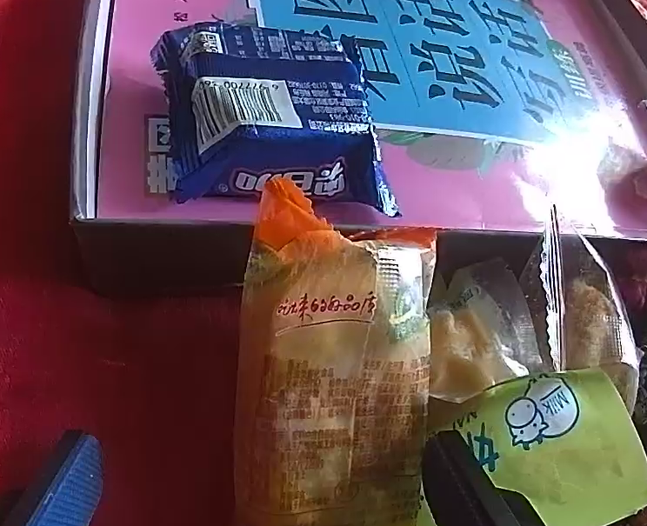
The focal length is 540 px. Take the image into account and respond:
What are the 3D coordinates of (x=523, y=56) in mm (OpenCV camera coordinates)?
(103, -105, 246)

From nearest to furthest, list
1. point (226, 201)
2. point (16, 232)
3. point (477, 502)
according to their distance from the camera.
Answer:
point (477, 502) → point (16, 232) → point (226, 201)

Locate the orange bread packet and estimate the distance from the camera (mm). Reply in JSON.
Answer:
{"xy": [330, 425], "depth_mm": 111}

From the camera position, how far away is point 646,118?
0.265 meters

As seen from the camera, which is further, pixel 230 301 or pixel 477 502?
pixel 230 301

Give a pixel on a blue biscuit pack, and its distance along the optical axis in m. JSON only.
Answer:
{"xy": [278, 120], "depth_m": 0.143}

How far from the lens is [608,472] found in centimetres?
9.9

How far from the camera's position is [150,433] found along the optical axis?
12.6 centimetres

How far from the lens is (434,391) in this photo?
0.406ft

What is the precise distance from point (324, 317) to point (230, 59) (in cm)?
9.1

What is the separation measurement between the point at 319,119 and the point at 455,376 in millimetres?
79

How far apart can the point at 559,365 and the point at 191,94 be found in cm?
12.3

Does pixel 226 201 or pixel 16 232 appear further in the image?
pixel 226 201

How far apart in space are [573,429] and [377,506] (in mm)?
48

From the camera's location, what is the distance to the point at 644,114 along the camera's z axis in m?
0.266

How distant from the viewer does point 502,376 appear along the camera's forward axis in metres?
0.121

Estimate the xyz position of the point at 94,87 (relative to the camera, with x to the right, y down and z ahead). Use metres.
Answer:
(-0.069, -0.055, 0.148)

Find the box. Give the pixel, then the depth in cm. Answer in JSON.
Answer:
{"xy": [156, 259], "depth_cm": 12.7}

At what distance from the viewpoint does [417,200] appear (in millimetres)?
181

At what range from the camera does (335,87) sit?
15.9cm

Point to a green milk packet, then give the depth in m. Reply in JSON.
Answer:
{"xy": [566, 449], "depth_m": 0.103}
